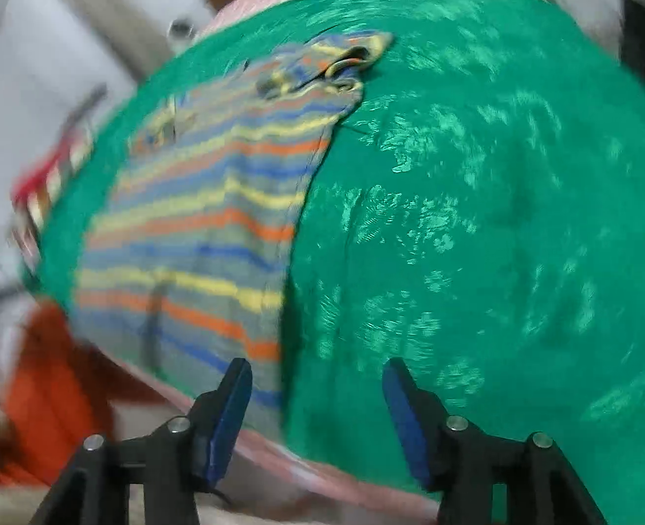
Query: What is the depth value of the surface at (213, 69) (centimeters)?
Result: 56.2 centimeters
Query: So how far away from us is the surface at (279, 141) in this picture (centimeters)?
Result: 24.2 centimeters
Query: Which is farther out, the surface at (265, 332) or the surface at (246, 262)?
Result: the surface at (246, 262)
